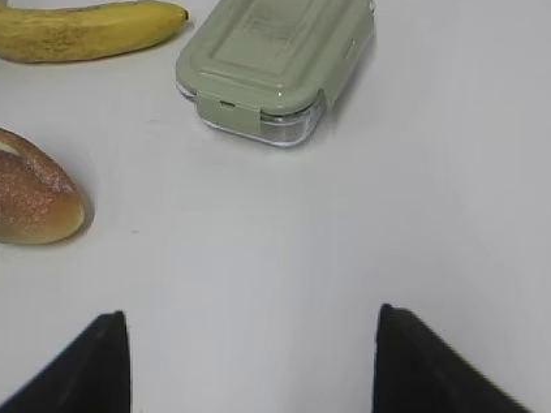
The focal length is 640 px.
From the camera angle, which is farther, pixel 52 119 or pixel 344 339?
pixel 52 119

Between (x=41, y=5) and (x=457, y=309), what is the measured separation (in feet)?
1.386

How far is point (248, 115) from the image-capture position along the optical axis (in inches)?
16.07

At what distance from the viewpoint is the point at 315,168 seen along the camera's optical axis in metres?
0.435

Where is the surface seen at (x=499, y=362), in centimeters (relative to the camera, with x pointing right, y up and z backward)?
(12.1, -8.5, -35.0)

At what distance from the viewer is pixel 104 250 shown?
1.329 ft

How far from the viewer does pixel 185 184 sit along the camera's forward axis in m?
0.433

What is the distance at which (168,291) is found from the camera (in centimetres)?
38.6

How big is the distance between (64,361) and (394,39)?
0.452 metres

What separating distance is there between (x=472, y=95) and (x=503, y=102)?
0.022 meters

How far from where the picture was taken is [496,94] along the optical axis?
464mm

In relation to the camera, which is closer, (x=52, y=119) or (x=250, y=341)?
(x=250, y=341)

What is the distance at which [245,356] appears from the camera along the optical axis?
14.15 inches

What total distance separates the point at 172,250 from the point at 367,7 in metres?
0.214

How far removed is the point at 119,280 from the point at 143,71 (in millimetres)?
186

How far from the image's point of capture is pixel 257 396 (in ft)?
1.135

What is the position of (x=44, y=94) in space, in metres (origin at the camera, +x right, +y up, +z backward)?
(-0.177, 0.086, -0.490)

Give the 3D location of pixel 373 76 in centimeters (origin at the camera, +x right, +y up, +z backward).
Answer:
(7.3, 9.7, -48.2)

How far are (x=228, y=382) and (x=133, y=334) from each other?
64mm

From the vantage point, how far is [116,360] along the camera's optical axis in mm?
106
